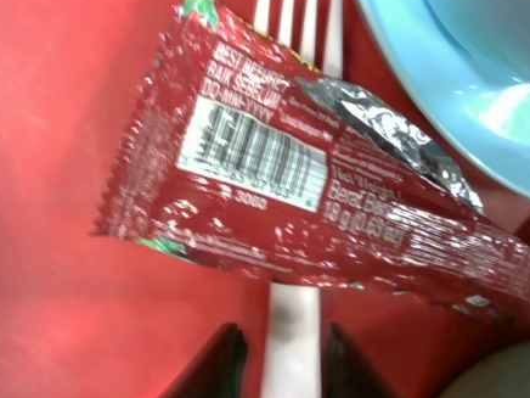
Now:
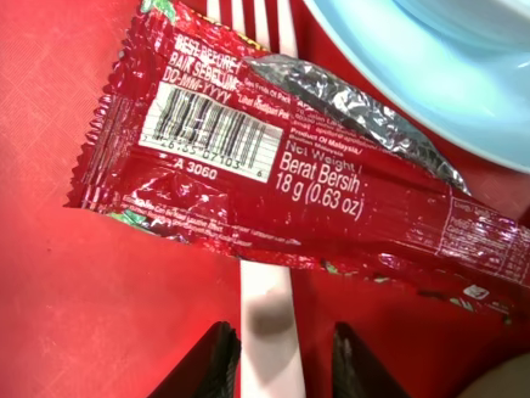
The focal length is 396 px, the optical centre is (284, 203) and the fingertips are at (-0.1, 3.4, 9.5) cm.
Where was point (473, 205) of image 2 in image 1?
[494, 229]
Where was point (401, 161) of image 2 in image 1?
[434, 186]
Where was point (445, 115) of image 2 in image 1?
[469, 135]
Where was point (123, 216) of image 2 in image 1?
[156, 243]
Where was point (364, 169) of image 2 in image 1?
[402, 196]
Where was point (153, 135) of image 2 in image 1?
[195, 158]
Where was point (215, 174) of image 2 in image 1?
[264, 203]
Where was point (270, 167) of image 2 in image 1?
[319, 196]
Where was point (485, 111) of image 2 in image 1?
[502, 134]
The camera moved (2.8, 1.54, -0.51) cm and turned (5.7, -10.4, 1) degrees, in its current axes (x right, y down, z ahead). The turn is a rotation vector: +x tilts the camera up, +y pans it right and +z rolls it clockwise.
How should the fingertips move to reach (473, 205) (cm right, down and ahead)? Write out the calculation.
Same point in image 1: (494, 229)
Lens distortion: small
Corrected for the turn = (494, 229) rotated by (-5.7, 10.4, -1) degrees = (602, 270)
Parallax in x = 602 − 473 = 129 px
Pixels from centre = 602 − 284 = 318 px
Depth = (focal length × move right − pixels from centre × move ahead) / parallax = (396 × 2.8 − 318 × (-0.51)) / 129 = (1108.8 − (-162.18)) / 129 = 1270.98 / 129 = 9.9 cm
Right of the camera = (x − centre x) × depth / focal length = (473 − 284) × 9.9 / 396 = 4.7 cm
Down from the camera = (y − centre y) × depth / focal length = (205 − 203) × 9.9 / 396 = 0.1 cm
From the fingertips = (right, down, depth) − fingertips = (4.7, 0.1, 9.9) − (-0.1, 3.4, 9.5) = (4.8, -3.3, 0.4) cm
Between the fingers? no
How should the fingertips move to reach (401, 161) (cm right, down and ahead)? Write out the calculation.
Same point in image 1: (434, 186)
Lens distortion: small
Corrected for the turn = (434, 186) rotated by (-5.7, 10.4, -1) degrees = (523, 222)
Parallax in x = 523 − 401 = 122 px
Pixels from centre = 523 − 284 = 239 px
Depth = (focal length × move right − pixels from centre × move ahead) / parallax = (396 × 2.8 − 239 × (-0.51)) / 122 = (1108.8 − (-121.89)) / 122 = 1230.69 / 122 = 10.1 cm
Right of the camera = (x − centre x) × depth / focal length = (401 − 284) × 10.1 / 396 = 3.0 cm
Down from the camera = (y − centre y) × depth / focal length = (161 − 203) × 10.1 / 396 = -1.1 cm
From the fingertips = (right, down, depth) − fingertips = (3.0, -1.1, 10.1) − (-0.1, 3.4, 9.5) = (3.1, -4.5, 0.6) cm
Between the fingers? no
